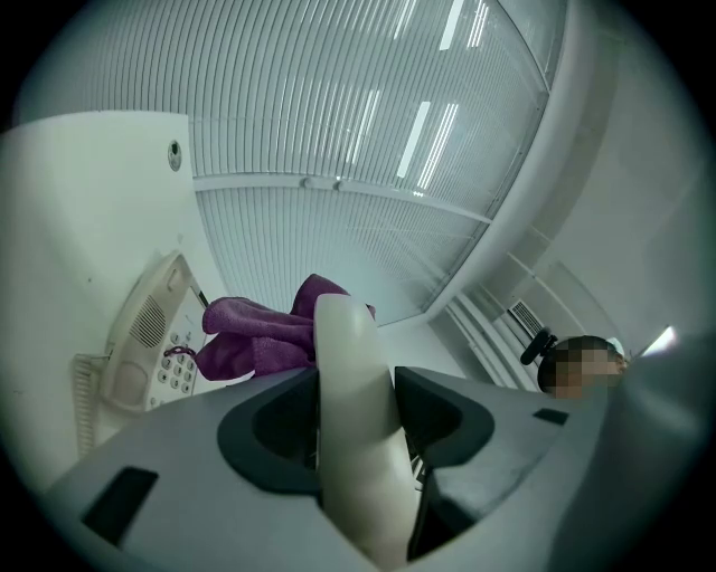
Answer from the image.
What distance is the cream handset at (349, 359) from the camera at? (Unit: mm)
95mm
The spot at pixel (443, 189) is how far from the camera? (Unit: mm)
688mm
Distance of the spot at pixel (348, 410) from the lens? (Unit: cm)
7.7cm
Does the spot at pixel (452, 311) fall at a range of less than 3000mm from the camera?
yes
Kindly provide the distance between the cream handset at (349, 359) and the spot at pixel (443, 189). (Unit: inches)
34.3in
